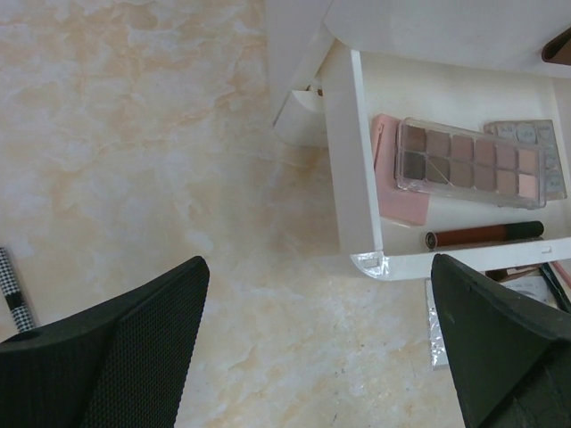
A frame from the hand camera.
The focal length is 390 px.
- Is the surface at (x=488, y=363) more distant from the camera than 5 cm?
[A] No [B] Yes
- [B] Yes
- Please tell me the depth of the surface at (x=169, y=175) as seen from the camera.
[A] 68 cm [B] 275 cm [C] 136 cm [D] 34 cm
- [D] 34 cm
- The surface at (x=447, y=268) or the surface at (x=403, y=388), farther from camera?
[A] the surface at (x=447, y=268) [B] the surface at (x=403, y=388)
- [B] the surface at (x=403, y=388)
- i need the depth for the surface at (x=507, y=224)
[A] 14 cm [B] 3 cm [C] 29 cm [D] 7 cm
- [C] 29 cm
